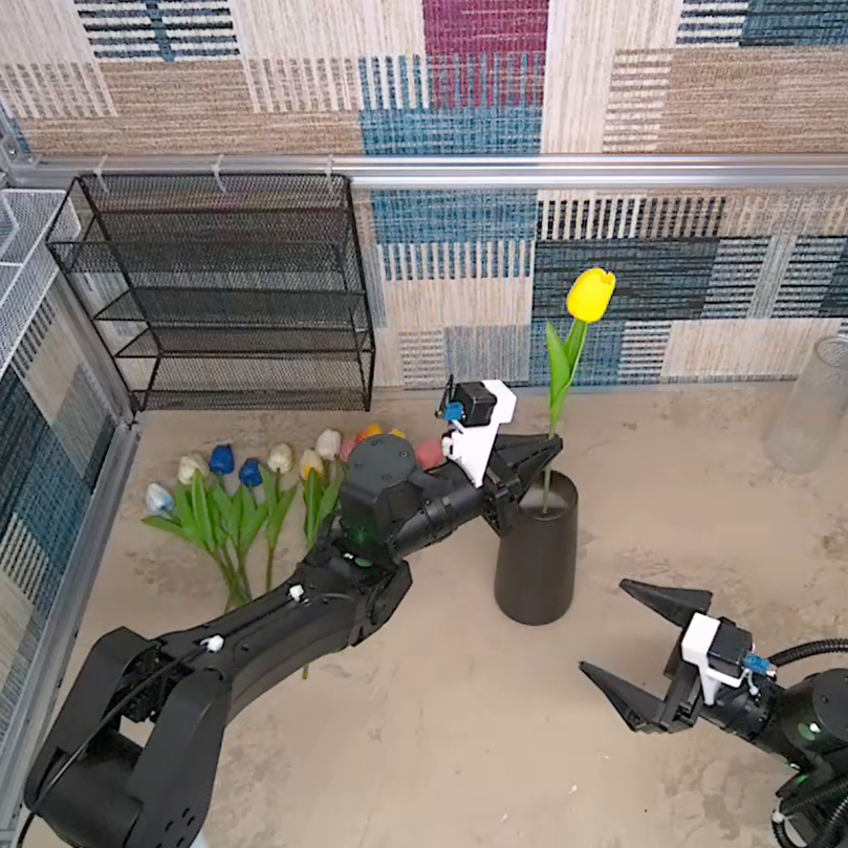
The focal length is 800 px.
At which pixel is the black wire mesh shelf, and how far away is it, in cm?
(208, 303), 113.9 cm
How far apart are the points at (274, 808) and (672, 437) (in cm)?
73.7
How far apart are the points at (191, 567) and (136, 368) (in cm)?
37.5
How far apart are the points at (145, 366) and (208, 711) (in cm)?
88.3
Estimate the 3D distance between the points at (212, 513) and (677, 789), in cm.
67.6
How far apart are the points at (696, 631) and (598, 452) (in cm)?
57.9
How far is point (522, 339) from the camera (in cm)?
122.0
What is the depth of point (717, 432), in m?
1.198
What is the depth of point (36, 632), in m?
1.012
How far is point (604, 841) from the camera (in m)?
0.821
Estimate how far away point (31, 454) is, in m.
1.020
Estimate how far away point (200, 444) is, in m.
1.175
